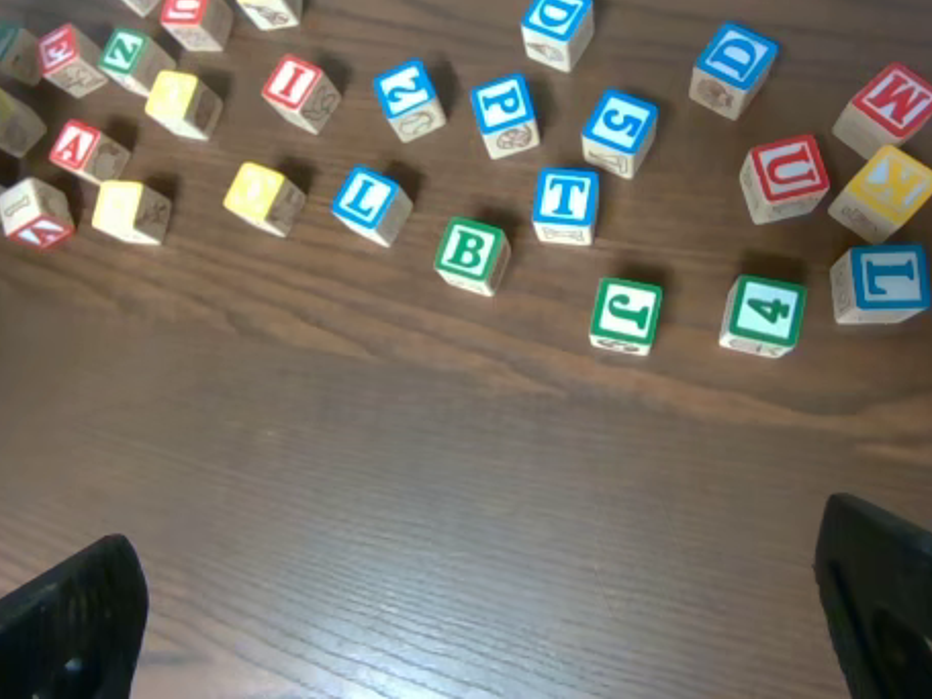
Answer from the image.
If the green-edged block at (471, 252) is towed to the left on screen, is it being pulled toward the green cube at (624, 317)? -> no
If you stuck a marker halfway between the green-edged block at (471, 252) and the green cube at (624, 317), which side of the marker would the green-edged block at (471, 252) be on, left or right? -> left
